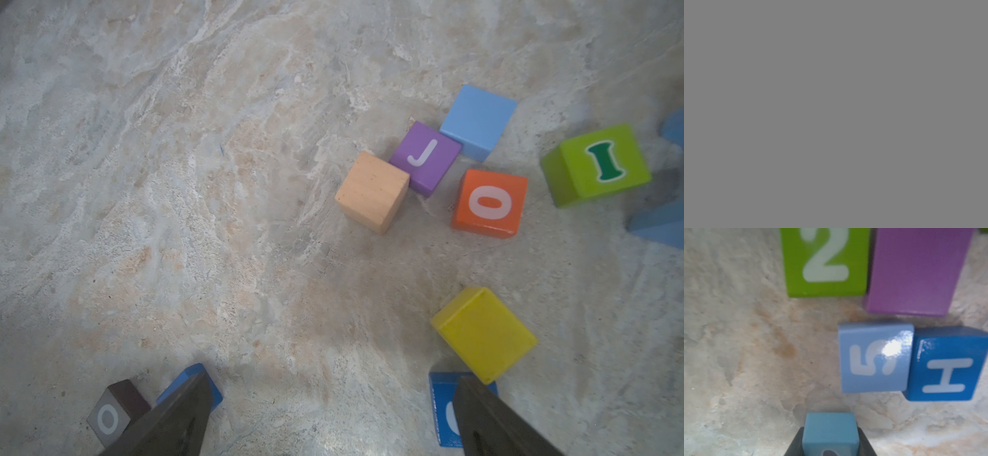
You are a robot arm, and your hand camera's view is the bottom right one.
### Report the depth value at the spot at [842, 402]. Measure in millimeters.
85 mm or so.

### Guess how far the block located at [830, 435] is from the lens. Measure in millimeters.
The depth is 70 mm.

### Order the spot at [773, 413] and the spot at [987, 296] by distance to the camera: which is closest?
The spot at [987, 296].

